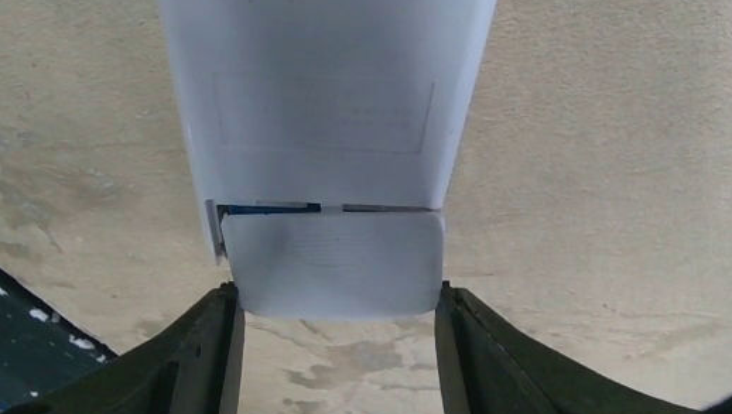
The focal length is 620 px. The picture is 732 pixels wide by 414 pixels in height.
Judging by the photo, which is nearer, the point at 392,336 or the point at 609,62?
the point at 609,62

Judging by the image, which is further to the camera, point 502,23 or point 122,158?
point 122,158

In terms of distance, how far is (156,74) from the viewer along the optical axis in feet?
0.408

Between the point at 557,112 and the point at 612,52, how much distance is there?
0.058ft

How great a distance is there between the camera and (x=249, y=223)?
0.405ft

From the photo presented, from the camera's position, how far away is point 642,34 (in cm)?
11.8

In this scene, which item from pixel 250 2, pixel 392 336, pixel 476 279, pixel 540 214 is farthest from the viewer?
pixel 392 336

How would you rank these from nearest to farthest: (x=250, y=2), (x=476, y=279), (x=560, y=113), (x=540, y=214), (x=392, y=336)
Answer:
(x=250, y=2)
(x=560, y=113)
(x=540, y=214)
(x=476, y=279)
(x=392, y=336)

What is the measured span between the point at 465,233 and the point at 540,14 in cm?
7.0

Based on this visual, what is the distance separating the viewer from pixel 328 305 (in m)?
0.135

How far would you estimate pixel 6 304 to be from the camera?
0.192m

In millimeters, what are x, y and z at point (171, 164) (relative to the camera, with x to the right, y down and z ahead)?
(-47, -10, 146)

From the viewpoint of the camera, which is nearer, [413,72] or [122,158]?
[413,72]

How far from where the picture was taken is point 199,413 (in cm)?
9.5

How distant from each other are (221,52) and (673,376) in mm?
220

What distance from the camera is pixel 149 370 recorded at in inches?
3.34

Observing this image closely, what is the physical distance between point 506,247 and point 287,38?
0.100 meters

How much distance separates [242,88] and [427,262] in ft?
0.181

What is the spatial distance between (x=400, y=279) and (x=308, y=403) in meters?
0.147

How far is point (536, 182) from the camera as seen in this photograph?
153mm

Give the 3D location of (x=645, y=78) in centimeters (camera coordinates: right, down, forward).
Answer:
(5.8, -2.7, 12.7)

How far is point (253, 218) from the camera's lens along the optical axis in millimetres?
123

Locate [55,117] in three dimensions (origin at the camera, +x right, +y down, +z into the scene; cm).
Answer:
(-6.9, -2.0, 13.4)
